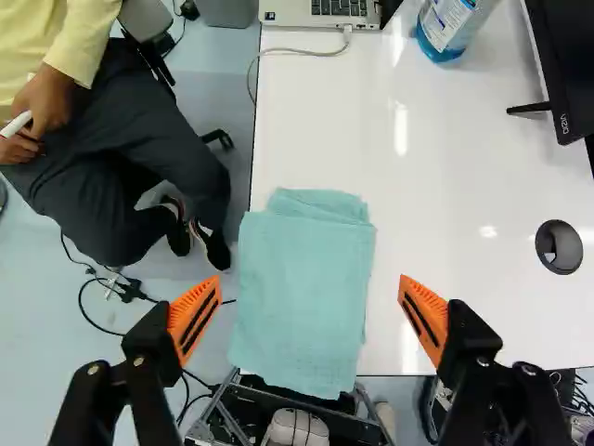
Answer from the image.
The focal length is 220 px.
- In the real world, how wide is the towel seen at (302, 288)?
- 0.183 metres
- Guess how far the laptop seen at (315, 12) is from the lens.
- 0.395 metres
- I'd like the distance from the camera to the towel seen at (302, 288).
- 0.313 metres
- Estimate the camera's range to the table seen at (445, 195).
- 0.359 metres
- Measure longest side of the towel seen at (302, 288).
- 0.281 metres
